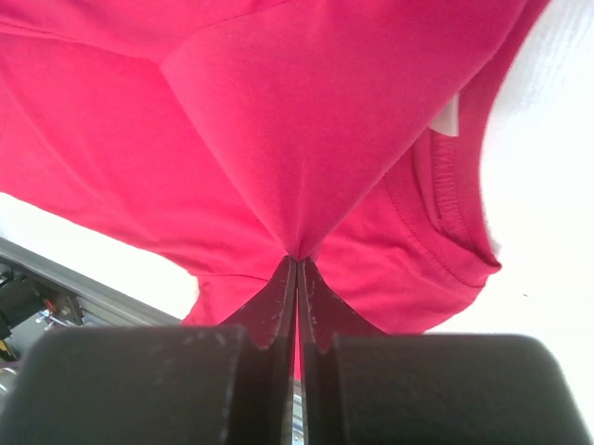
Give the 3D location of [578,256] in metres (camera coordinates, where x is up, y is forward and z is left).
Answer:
(-0.016, 0.203, -0.159)

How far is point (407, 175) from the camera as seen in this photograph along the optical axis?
0.219 m

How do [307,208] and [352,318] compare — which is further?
[307,208]

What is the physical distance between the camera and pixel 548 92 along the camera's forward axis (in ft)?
0.572

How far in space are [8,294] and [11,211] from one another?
142 mm

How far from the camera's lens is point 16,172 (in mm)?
438

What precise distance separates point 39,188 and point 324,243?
14.60 inches

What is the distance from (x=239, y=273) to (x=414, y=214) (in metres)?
0.173

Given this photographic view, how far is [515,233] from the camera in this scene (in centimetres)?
21.3

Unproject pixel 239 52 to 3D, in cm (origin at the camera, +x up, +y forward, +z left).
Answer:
(9.4, 19.3, 3.1)

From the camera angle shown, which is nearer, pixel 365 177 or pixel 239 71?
pixel 365 177

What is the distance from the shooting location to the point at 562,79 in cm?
17.0

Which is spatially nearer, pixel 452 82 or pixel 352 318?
pixel 352 318

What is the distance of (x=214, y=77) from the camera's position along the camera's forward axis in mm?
194

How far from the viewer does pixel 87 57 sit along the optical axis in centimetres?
29.3

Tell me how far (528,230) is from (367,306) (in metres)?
0.124

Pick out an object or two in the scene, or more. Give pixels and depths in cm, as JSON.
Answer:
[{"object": "collar", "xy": [455, 233], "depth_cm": 22.0}]

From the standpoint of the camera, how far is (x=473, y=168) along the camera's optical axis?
7.92 inches
